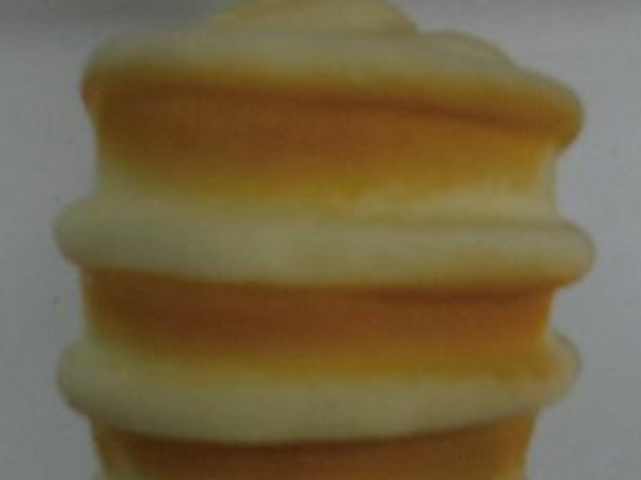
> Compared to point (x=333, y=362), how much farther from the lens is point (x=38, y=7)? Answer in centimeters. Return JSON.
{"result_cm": 4.9}
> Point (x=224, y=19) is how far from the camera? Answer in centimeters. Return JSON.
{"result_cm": 11.5}
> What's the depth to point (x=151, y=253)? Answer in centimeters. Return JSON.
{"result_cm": 10.6}
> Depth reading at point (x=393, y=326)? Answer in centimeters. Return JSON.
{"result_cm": 10.8}
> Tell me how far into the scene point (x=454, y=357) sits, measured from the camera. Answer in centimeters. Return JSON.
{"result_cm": 11.3}
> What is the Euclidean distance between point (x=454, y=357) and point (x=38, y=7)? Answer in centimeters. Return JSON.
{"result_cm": 9.1}
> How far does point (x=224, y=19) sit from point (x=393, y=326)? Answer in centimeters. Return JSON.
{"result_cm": 4.1}
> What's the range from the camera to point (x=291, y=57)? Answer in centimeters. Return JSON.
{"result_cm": 10.4}
